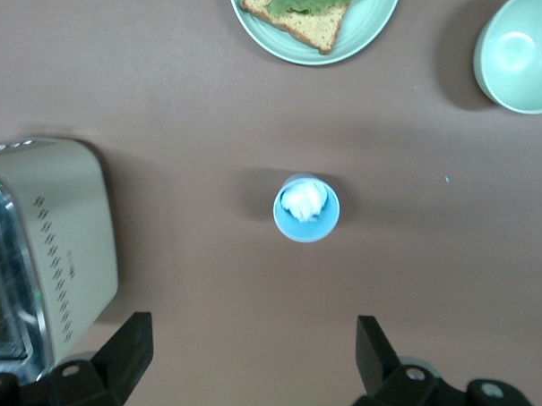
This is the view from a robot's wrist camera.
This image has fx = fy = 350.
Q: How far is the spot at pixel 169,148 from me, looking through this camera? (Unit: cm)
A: 47.0
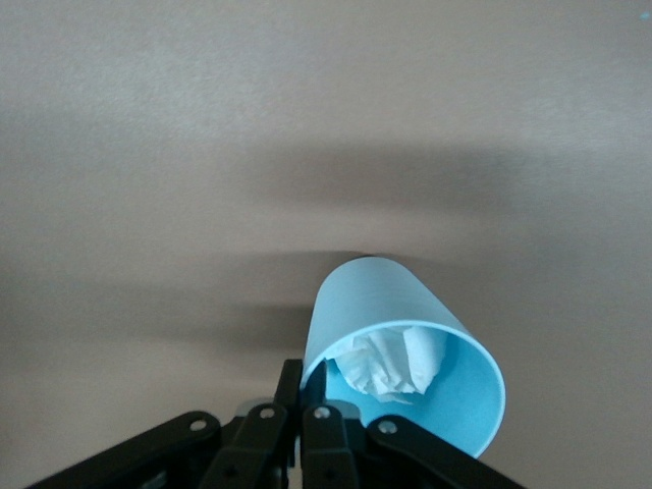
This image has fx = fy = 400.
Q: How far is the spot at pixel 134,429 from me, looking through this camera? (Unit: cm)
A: 23.9
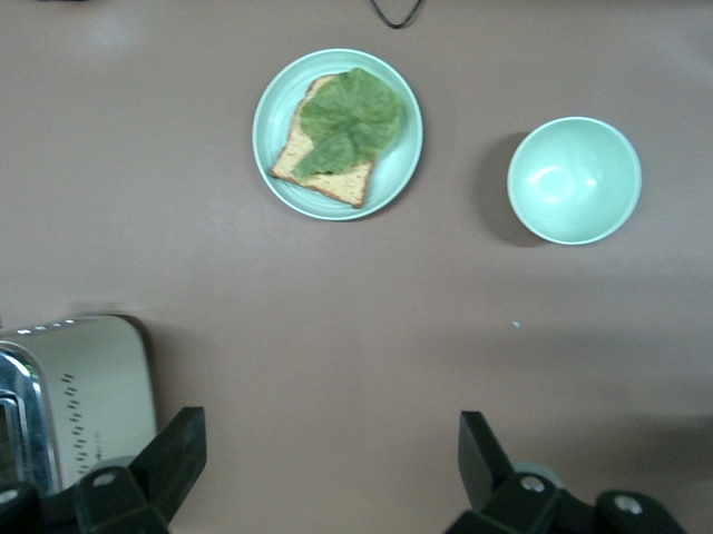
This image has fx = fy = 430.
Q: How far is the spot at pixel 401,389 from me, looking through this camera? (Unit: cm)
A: 53.8
